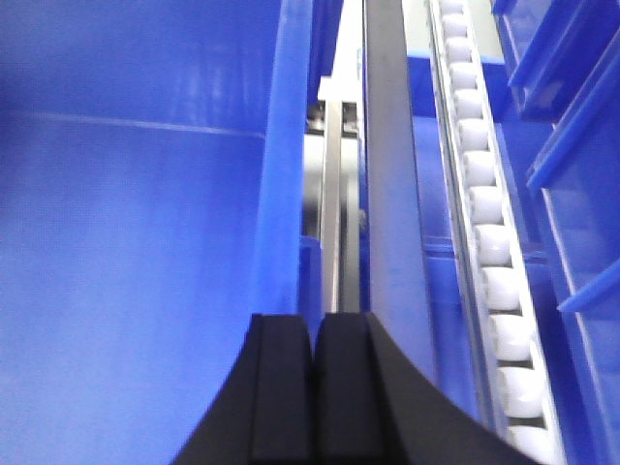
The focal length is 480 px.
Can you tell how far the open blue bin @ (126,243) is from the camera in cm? 32.3 centimetres
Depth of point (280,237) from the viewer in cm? 17.8 centimetres
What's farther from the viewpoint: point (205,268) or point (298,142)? point (205,268)
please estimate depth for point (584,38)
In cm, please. 36.3 centimetres
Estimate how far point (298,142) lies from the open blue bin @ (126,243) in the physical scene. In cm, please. 17.8 centimetres
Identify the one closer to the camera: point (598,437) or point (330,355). point (330,355)
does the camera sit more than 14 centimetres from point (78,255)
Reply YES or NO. YES
